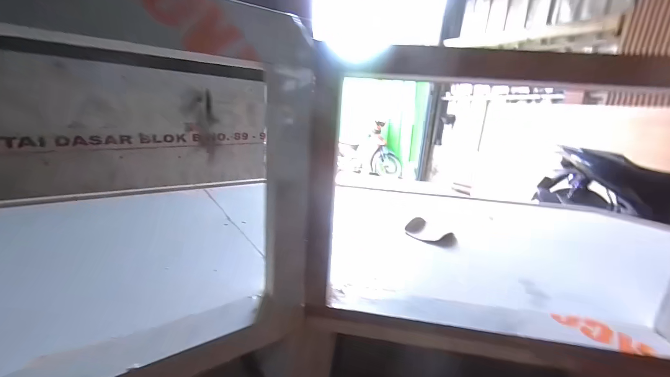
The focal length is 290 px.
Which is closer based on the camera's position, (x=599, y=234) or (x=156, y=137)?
(x=599, y=234)

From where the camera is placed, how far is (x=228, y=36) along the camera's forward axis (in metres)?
0.234

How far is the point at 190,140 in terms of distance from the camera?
2.336 meters

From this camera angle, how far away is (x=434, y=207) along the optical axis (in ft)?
2.496

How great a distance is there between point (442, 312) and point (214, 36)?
0.365 m

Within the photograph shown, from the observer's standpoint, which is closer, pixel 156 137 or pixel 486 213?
pixel 486 213

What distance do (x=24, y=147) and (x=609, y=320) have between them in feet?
9.039

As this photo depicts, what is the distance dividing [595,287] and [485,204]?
410 millimetres

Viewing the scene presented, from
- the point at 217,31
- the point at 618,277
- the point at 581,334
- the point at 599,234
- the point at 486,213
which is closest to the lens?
the point at 217,31

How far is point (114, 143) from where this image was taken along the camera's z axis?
2.011 metres

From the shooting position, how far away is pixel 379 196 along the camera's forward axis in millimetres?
815

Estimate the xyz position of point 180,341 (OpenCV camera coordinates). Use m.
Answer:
(-0.155, 0.153, 0.291)

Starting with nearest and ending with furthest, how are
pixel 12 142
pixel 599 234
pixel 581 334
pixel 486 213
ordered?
pixel 581 334, pixel 599 234, pixel 486 213, pixel 12 142

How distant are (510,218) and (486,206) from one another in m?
0.097

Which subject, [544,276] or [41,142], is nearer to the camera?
[544,276]

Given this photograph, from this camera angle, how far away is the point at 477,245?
1.763 ft

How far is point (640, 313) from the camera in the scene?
36.3 centimetres

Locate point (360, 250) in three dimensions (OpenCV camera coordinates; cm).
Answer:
(4.3, 10.5, 48.8)

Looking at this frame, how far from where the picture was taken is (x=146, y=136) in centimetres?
207.3

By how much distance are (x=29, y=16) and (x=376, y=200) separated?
2.350 ft

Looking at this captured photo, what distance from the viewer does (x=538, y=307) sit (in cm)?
37.6

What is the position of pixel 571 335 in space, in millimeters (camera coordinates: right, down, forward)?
(268, 166, 328)

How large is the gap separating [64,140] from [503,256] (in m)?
2.520
